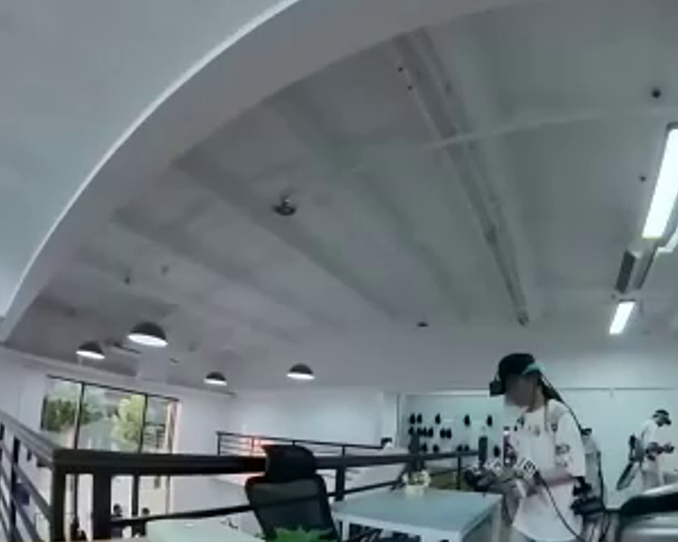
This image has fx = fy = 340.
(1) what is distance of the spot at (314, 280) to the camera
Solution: Roughly 18.4 feet from the viewpoint.
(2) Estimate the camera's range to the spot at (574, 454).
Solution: It's about 4.0 feet away.
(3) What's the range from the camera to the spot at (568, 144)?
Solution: 7.9 feet, roughly.
